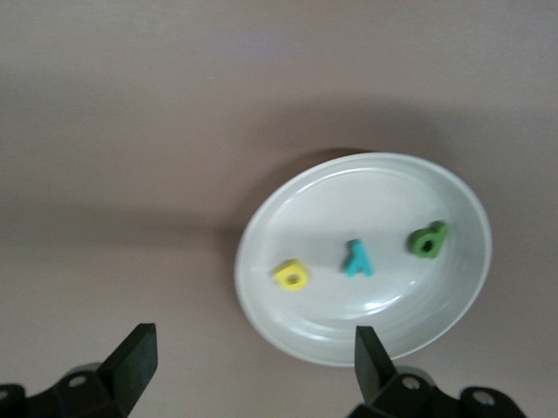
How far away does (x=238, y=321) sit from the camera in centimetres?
31.5

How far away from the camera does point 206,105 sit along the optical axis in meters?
0.236

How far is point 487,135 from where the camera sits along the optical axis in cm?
24.9

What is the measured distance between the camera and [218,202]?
10.45 inches

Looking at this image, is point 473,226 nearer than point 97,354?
Yes

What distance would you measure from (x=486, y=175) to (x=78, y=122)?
30.8 centimetres

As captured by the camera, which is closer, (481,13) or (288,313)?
(481,13)

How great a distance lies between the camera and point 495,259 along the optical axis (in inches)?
11.58

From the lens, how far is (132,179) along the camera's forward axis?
0.256 metres

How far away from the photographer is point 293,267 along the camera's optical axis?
0.914 ft

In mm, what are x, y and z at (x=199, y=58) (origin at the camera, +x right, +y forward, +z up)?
(-55, 223, 101)

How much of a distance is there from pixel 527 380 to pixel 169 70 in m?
0.453

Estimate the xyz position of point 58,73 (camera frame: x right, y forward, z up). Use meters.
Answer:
(-0.149, 0.224, 0.092)

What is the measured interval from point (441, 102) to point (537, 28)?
72 mm

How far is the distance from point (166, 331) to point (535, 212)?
0.341 m

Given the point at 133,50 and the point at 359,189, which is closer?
the point at 133,50

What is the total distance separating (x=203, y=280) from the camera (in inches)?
11.62

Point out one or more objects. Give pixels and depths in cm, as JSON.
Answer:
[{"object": "beige plate", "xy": [323, 218], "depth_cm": 26.7}]
